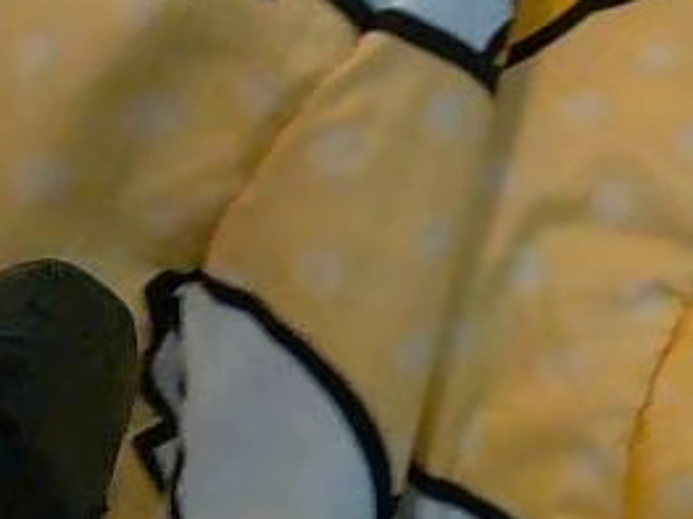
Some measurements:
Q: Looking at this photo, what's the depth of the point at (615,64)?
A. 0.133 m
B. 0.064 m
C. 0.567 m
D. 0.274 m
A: D
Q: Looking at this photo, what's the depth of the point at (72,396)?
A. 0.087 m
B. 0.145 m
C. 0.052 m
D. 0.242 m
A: A
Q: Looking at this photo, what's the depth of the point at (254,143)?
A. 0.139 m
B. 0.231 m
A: B
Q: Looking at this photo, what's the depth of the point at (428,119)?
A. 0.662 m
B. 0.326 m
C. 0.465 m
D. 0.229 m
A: D
